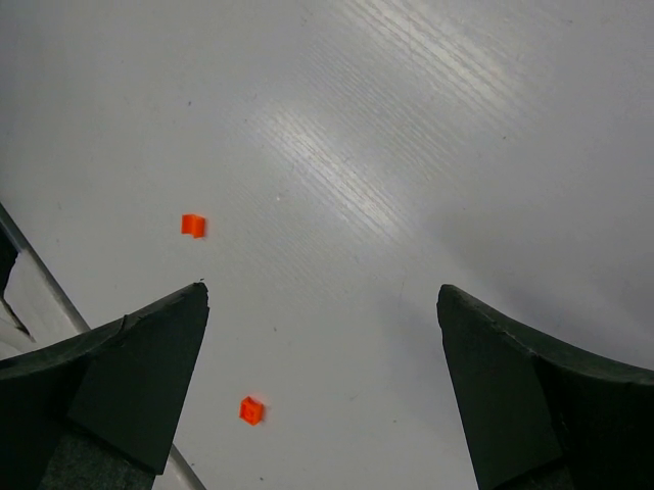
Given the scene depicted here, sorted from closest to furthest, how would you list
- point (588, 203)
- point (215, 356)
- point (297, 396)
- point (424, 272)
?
point (588, 203)
point (424, 272)
point (297, 396)
point (215, 356)

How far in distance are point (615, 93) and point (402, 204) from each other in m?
0.11

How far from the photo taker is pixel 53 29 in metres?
0.38

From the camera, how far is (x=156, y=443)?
10.8 cm

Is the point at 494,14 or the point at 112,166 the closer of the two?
the point at 494,14

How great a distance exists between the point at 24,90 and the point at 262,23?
0.32 meters

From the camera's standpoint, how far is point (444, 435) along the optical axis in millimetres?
249

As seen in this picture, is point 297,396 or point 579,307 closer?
point 579,307

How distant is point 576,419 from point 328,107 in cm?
22.3

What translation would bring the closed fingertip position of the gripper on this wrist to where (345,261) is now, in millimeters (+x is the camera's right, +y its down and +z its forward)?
(12, -6, 113)

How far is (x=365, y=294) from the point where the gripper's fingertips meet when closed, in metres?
0.11

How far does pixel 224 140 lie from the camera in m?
0.29

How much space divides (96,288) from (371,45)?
1.183 ft

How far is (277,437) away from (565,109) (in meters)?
0.30

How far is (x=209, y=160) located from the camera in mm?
306

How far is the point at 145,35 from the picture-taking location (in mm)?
318

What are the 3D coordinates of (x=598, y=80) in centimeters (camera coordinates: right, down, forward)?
(12.1, -7.5, 18.2)

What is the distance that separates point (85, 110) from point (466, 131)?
0.35 m

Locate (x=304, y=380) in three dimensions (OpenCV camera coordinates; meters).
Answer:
(-0.023, 0.101, 0.296)

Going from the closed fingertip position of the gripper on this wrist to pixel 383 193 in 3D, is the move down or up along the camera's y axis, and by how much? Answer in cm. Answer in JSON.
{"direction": "up", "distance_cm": 4.8}

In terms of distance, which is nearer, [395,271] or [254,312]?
[395,271]

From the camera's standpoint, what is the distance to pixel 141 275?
1.215 feet

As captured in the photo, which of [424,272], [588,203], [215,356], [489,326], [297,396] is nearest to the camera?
[489,326]

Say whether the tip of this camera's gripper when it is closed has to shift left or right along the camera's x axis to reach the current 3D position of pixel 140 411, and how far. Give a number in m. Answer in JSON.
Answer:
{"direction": "left", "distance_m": 0.043}

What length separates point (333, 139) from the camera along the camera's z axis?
9.94 inches

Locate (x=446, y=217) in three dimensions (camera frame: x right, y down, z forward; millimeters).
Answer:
(63, -14, 227)

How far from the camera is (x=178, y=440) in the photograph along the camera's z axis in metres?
0.39
